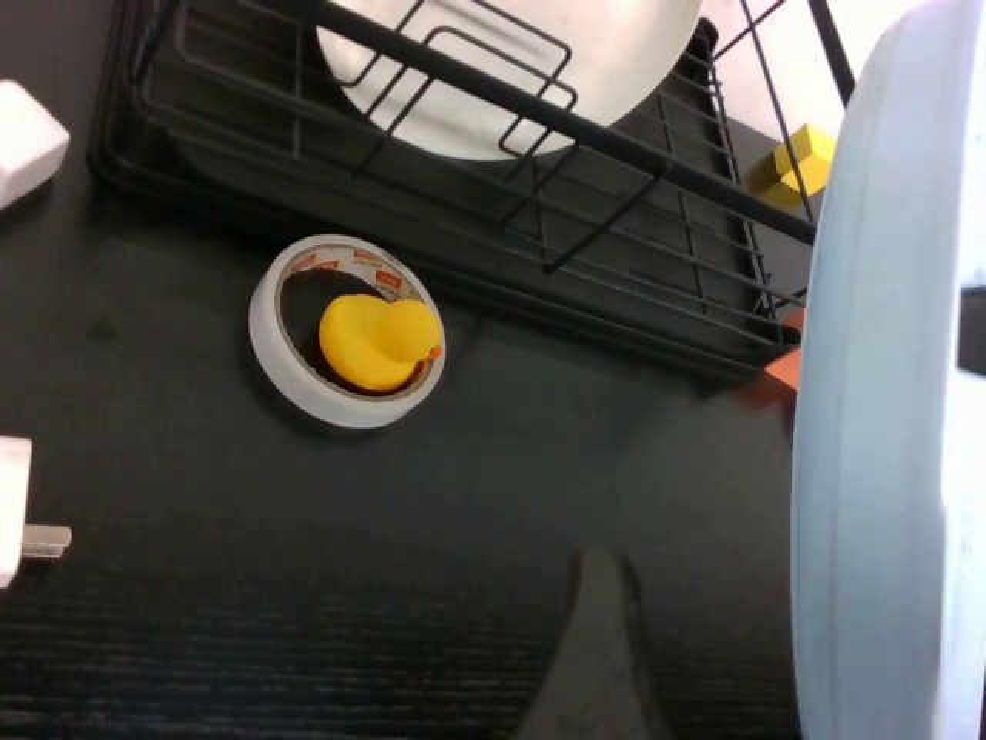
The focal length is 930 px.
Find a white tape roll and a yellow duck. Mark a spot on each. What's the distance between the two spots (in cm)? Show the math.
White tape roll: at (333, 404), depth ≈ 43.1 cm
Yellow duck: at (375, 339), depth ≈ 45.1 cm
Gap in the image plane ≈ 3.5 cm
Depth gap = 45.1 − 43.1 = 2.0 cm
Distance = √(gap in the image plane² + depth gap²) = √(3.5² + 2.0²) = 4.0 cm
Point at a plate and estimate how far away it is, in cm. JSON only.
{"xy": [624, 42], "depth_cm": 50.4}
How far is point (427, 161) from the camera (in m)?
0.535
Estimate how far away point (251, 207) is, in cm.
45.9
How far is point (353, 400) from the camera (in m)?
0.434
